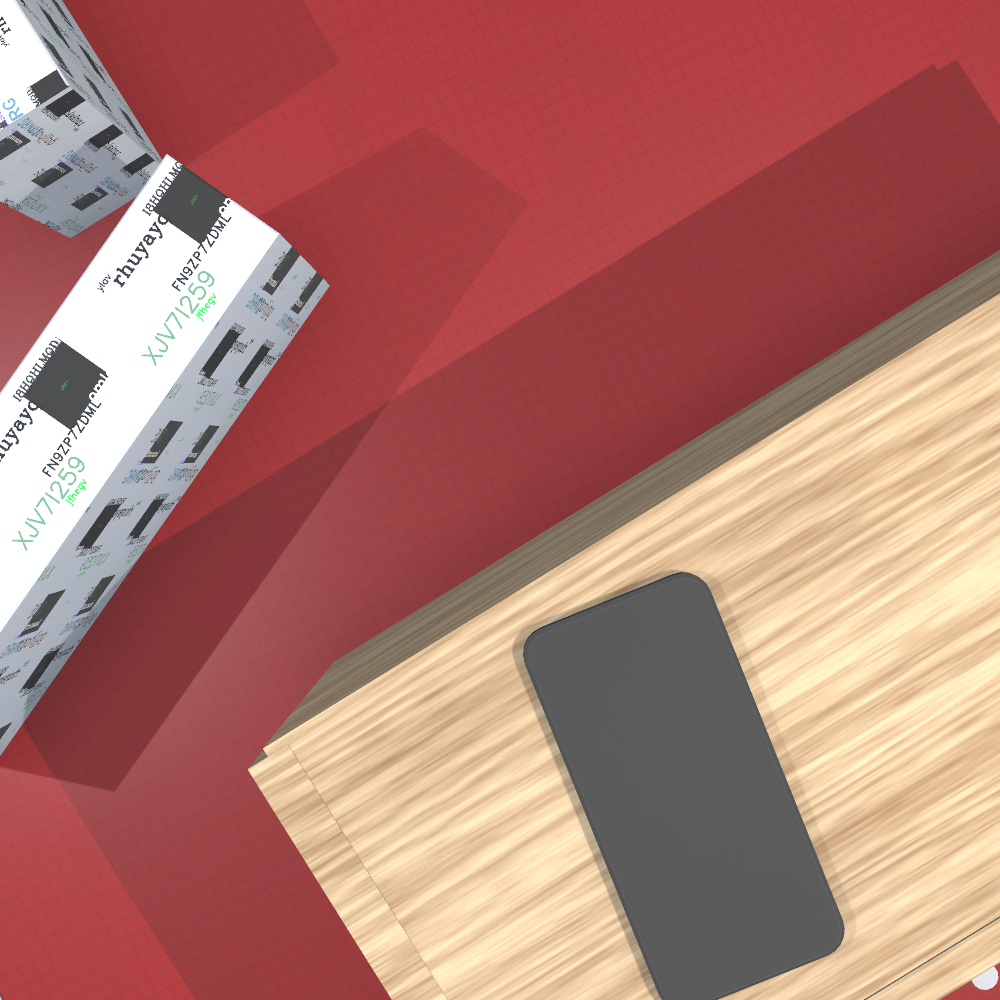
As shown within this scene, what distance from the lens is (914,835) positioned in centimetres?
57.0

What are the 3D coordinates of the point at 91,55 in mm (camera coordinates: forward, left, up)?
(778, 202, 220)

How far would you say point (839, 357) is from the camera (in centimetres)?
74.8

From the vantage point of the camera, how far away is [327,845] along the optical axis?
570 mm

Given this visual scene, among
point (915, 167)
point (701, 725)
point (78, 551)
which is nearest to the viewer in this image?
point (701, 725)

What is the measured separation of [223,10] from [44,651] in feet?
1.10

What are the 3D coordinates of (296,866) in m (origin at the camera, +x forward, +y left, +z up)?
(0.816, 0.106, -0.190)

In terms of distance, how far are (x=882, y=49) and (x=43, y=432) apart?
0.47m

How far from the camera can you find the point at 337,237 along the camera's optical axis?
0.81 meters

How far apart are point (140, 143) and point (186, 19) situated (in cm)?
9.5

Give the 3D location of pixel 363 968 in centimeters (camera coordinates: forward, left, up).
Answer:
(81.8, 7.1, -24.3)

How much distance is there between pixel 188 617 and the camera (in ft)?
2.67

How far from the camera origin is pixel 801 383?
0.73 m

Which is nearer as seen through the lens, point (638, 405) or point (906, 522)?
point (906, 522)

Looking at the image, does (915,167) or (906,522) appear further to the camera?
(915,167)

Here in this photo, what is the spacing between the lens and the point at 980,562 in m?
0.57

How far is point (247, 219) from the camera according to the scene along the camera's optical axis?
0.62 metres

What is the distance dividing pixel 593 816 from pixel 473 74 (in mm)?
414

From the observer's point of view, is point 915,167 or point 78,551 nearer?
point 78,551

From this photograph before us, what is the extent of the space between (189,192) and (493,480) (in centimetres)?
25.1

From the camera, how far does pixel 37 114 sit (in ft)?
2.04

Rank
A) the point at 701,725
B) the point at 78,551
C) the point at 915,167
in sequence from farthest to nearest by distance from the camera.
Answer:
the point at 915,167
the point at 78,551
the point at 701,725

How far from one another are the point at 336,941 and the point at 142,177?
40.2 cm
